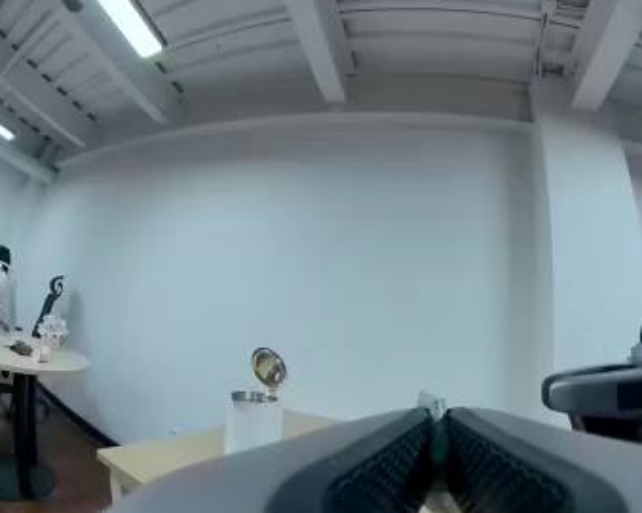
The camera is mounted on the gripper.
**Question:** Work out how far the teapot seen at (x=251, y=418) is from the camera's viewpoint. (in mm) Digits only.
**Answer:** 760

**Question:** Determine whether the point at (x=340, y=50) or the point at (x=454, y=25) is closer to the camera.
**Answer:** point at (x=454, y=25)

**Question:** Camera-to-point at (x=515, y=331) range in mm? Digits only.
**Answer:** 1105

**Question:** In terms of depth, which comes first from the camera: the point at (x=198, y=257) or the point at (x=625, y=390)?
**Answer:** point at (x=625, y=390)

**Question:** camera to the point at (x=542, y=287) distance pls
(in mm) Digits only.
**Answer:** 1020

**Question:** Please report the distance between the lens and the point at (x=494, y=170). (in mm) Digits only.
**Answer:** 1353

